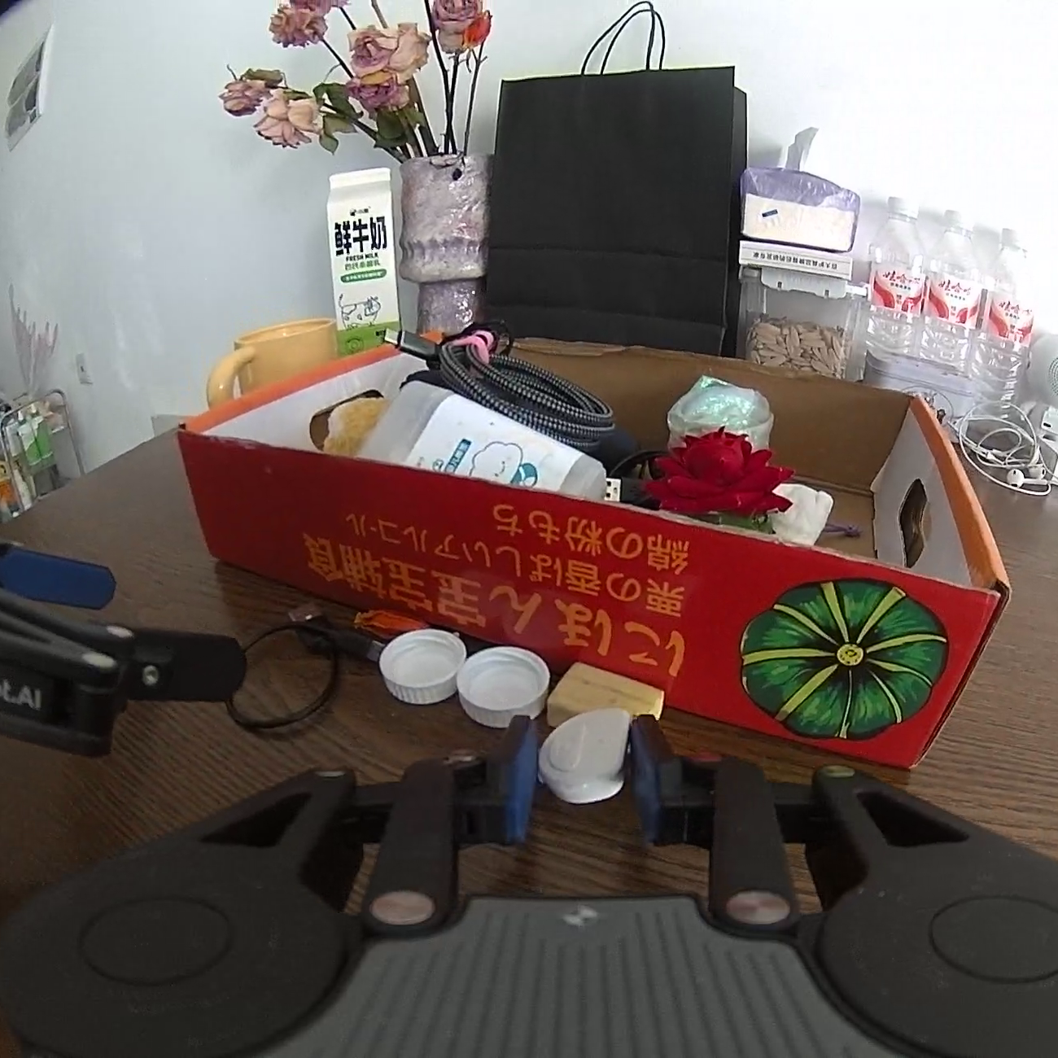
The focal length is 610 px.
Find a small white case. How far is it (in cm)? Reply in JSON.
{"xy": [587, 754], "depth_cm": 14.6}
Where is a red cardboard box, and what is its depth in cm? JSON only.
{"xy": [501, 570], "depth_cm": 19.0}
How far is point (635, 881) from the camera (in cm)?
14.4
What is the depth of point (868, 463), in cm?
33.8
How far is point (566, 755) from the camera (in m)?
0.146
